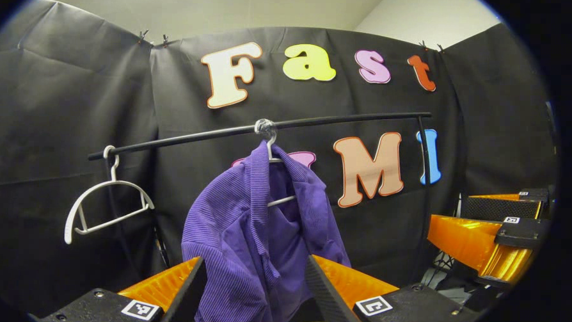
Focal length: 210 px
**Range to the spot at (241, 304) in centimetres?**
Around 20.8 centimetres.

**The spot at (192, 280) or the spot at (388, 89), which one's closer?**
That's the spot at (192, 280).

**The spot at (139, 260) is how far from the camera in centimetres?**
Around 48.1 centimetres.

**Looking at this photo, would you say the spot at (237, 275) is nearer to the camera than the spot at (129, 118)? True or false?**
true

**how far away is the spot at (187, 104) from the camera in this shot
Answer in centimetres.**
Around 71.8 centimetres.

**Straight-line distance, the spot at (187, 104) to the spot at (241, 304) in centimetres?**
Straight line: 77.9 centimetres.

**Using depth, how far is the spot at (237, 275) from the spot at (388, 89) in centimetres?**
I get 95.0 centimetres.

